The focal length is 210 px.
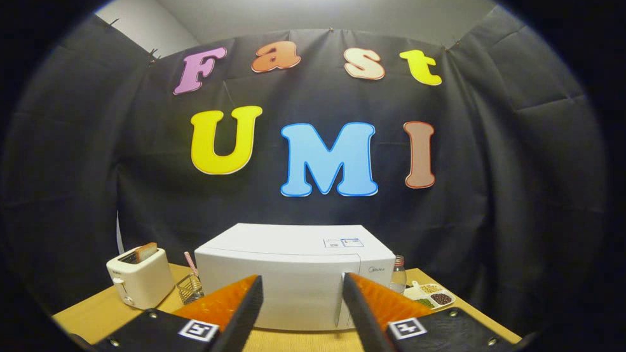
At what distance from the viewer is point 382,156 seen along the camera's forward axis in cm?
72.9

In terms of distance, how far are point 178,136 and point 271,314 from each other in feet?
2.672

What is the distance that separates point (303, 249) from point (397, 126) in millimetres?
630

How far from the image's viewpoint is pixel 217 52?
78.6cm

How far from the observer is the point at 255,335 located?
31.0 centimetres

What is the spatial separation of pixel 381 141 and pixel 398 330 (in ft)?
2.443

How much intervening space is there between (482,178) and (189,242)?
123.8 centimetres

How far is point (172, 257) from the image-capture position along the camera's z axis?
675 millimetres

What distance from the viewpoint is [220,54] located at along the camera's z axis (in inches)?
30.93

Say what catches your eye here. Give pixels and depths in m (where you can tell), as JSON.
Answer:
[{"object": "toaster", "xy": [140, 277], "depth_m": 0.316}, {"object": "small wire basket", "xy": [189, 288]}, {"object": "bottle", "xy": [398, 274], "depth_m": 0.365}, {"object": "microwave", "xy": [292, 275], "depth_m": 0.323}]

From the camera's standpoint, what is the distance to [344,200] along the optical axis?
727 millimetres

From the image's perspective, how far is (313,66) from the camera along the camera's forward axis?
2.519 feet

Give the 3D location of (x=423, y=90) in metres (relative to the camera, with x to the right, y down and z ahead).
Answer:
(0.485, -0.443, 0.752)

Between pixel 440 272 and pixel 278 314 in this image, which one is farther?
pixel 440 272

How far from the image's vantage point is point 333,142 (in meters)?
0.739

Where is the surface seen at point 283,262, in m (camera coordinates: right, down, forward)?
(-0.049, 0.168, 0.325)

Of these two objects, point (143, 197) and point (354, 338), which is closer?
point (354, 338)

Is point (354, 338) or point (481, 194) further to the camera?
point (481, 194)
